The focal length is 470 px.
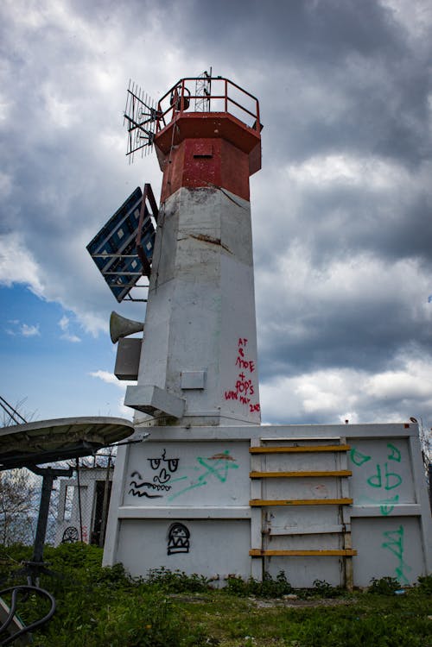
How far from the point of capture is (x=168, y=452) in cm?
1021

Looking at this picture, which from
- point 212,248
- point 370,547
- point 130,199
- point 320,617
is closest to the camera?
point 320,617

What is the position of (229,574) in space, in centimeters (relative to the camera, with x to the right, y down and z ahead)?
(26, 487, 916)

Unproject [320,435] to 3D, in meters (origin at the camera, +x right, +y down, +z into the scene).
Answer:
(2.18, 2.32, 9.83)

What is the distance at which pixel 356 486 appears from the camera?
9508 mm

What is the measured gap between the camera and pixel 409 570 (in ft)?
29.5

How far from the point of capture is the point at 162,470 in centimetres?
1005

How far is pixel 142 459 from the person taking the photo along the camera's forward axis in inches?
403

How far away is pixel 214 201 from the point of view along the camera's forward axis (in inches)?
516

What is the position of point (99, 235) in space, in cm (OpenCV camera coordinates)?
(-363, -277, 1480)

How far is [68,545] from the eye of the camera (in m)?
11.5

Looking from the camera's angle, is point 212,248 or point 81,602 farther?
point 212,248

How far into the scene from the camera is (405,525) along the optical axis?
9.30 meters

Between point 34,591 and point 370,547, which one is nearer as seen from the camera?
point 34,591

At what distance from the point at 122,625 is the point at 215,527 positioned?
477 centimetres

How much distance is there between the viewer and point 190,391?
36.1ft

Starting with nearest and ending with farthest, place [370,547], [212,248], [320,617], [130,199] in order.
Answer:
[320,617], [370,547], [212,248], [130,199]

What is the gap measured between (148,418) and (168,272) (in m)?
3.88

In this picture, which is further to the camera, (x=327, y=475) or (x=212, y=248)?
(x=212, y=248)

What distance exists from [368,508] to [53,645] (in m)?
6.46

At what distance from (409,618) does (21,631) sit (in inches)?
195

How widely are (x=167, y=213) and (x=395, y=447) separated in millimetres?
8567

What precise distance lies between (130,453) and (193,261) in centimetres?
507
